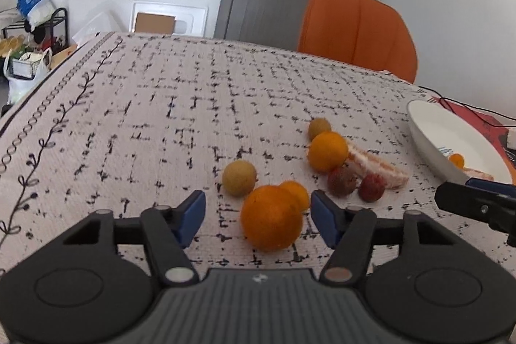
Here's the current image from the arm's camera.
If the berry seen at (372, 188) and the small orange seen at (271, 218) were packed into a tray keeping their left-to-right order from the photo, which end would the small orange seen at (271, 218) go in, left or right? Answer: left
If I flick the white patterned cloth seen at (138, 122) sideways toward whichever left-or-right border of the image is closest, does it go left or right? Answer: left
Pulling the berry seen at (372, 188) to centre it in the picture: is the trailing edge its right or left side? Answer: right
